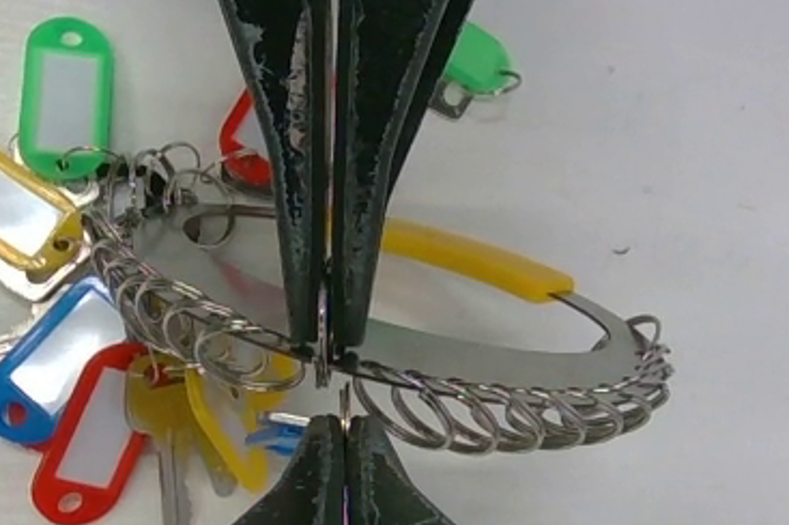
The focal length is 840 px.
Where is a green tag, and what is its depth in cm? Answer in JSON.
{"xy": [69, 59], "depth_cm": 22.5}
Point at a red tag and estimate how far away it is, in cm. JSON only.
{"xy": [84, 472], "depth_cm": 20.6}
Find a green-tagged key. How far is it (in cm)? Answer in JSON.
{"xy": [480, 69], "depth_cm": 26.1}
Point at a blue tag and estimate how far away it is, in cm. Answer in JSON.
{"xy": [26, 392], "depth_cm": 20.3}
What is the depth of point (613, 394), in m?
0.165
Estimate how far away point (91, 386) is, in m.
0.205
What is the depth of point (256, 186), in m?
0.236
